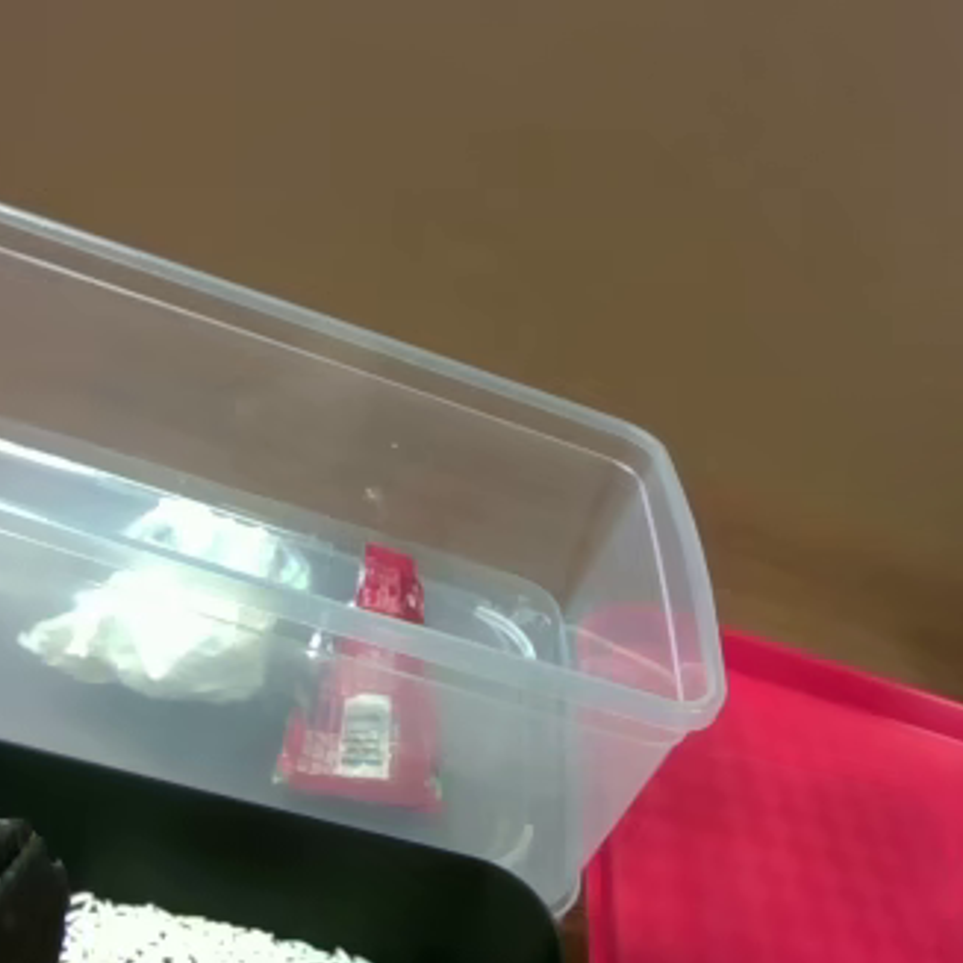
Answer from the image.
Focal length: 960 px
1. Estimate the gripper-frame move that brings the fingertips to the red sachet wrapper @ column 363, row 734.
left: 0.042 meters, down: 0.089 meters and forward: 0.136 meters
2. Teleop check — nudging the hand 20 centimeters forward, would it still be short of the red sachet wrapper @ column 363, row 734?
no
